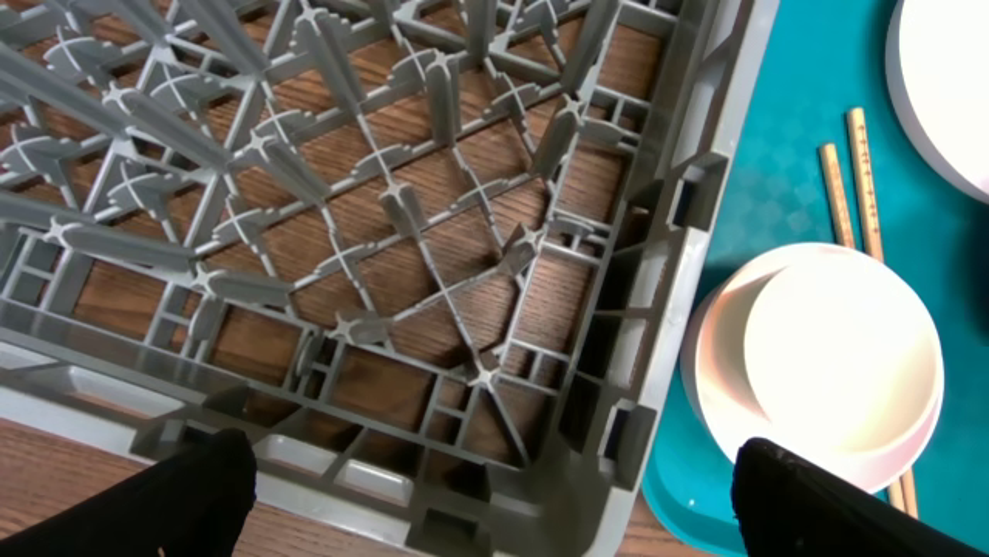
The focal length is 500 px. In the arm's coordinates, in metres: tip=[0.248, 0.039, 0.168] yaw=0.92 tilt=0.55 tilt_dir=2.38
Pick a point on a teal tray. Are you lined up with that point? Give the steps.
Teal tray: pixel (822, 78)
Spot straight below the gripper: (470, 376)
Error right in the picture ≈ 0.204 m
Error up in the picture ≈ 0.171 m
Picture right, in the arm's axes = (cos(yaw), sin(yaw)) = (cos(0.92), sin(0.92)) = (0.606, 0.796)
Picture up, in the arm's axes = (-sin(yaw), cos(yaw)) = (-0.796, 0.606)
Move = error right × picture right + error up × picture up = 0.204 × (0.606, 0.796) + 0.171 × (-0.796, 0.606) = (-0.012, 0.266) m
Target = tip + move = (0.248, 0.039) + (-0.012, 0.266) = (0.236, 0.305) m
Length of the move = √((-0.012)² + 0.266²) = 0.266 m
Lined up (within 0.02 m)? 0.266 ≥ 0.02, so no
